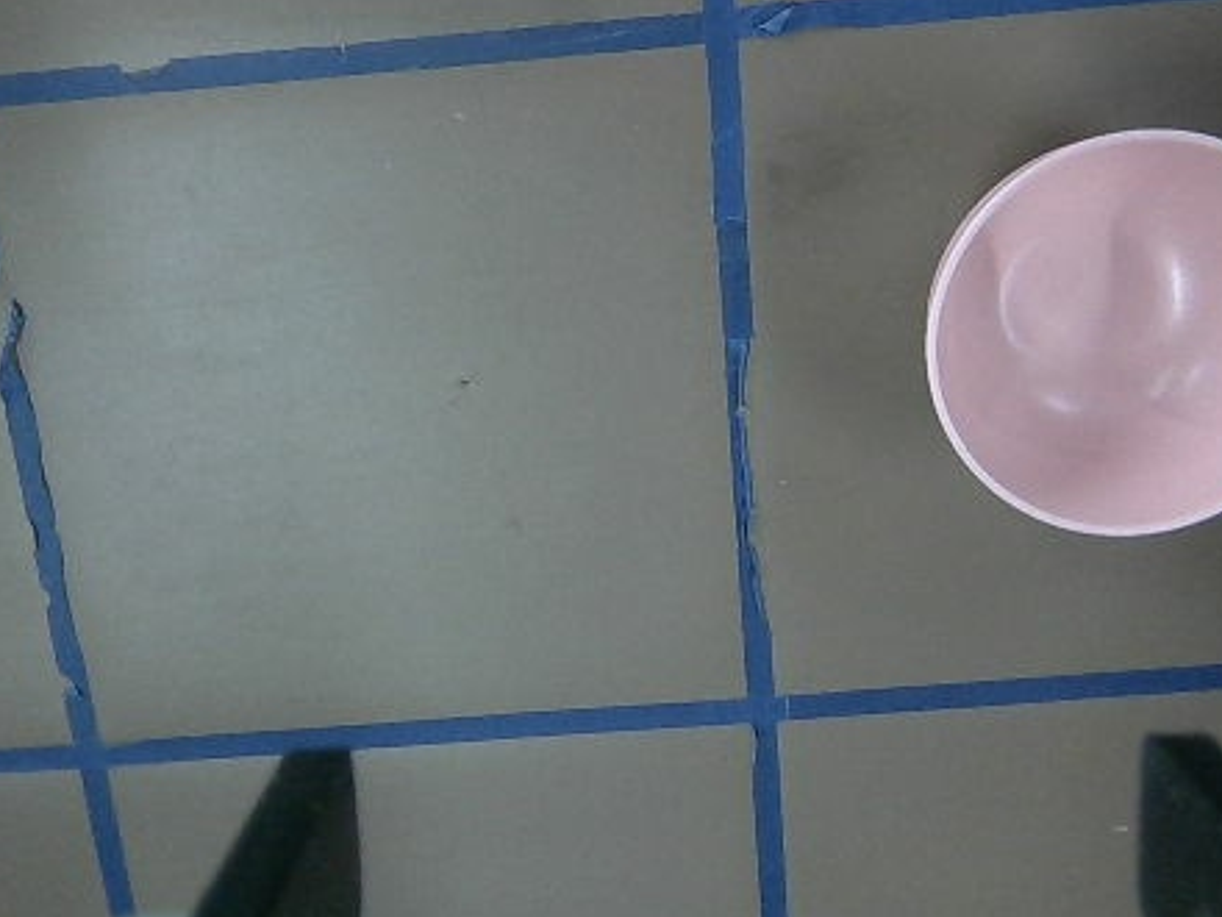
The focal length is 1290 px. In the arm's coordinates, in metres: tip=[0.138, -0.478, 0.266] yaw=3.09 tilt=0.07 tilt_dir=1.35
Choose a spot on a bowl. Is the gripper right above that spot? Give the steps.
Bowl: at (1140, 332)
Spot straight below the gripper: (696, 343)
Error right in the image ≈ 0.141 m
Error up in the image ≈ 0.001 m
Image right, in the arm's axes = (cos(yaw), sin(yaw)) = (cos(3.09), sin(3.09)) = (-0.999, 0.052)
Image up, in the arm's axes = (-sin(yaw), cos(yaw)) = (-0.052, -0.999)
Move = error right × image right + error up × image up = 0.141 × (-0.999, 0.052) + 0.001 × (-0.052, -0.999) = (-0.141, 0.006) m
Target = tip + move = (0.138, -0.478) + (-0.141, 0.006) = (-0.003, -0.472) m
Distance to move = √((-0.141)² + 0.006²) = 0.141 m
Lined up (within 0.02 m)? 0.141 ≥ 0.02, so no
